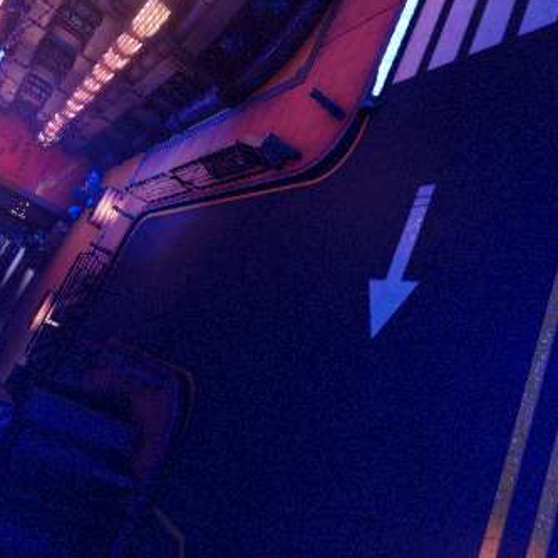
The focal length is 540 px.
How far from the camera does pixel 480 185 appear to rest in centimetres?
862

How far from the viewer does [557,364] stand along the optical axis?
6460mm

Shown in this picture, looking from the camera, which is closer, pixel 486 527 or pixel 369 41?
pixel 486 527

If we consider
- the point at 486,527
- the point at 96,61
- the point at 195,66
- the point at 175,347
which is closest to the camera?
the point at 486,527

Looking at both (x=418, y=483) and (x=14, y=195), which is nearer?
(x=418, y=483)

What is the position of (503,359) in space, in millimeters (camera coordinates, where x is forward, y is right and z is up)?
(7004, 2801, -968)

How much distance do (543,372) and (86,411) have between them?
32.1ft

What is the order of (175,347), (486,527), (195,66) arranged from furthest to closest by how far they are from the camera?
(195,66) > (175,347) > (486,527)

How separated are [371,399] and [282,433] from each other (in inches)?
78.7

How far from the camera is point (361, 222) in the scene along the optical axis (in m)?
10.6

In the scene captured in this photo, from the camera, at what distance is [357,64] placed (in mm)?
13506

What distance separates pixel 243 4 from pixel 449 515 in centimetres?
1530

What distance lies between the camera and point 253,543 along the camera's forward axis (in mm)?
8932

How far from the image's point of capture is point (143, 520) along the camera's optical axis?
1179cm

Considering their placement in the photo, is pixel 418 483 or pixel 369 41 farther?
pixel 369 41

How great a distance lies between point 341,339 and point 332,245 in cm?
229

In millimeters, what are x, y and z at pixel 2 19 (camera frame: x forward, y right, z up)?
(20632, -11386, 10722)

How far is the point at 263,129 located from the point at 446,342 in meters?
10.7

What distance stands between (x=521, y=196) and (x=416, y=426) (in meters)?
3.61

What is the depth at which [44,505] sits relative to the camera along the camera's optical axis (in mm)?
11899

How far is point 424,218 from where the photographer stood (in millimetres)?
9265

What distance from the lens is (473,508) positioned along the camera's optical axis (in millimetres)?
6487

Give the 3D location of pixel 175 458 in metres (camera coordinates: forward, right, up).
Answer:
(11.94, -2.29, -3.83)
